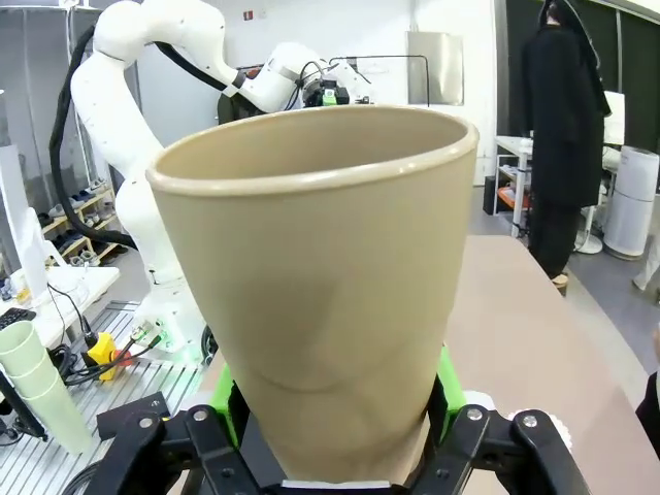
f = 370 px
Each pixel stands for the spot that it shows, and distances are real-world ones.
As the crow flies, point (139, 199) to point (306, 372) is 59.4 cm.
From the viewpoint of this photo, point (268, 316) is 7.0 cm away.
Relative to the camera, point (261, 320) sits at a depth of 7.1 cm.
